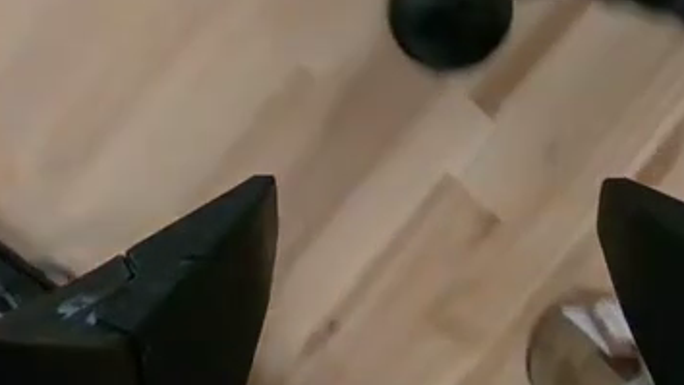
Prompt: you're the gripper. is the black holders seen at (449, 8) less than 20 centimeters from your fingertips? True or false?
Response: False

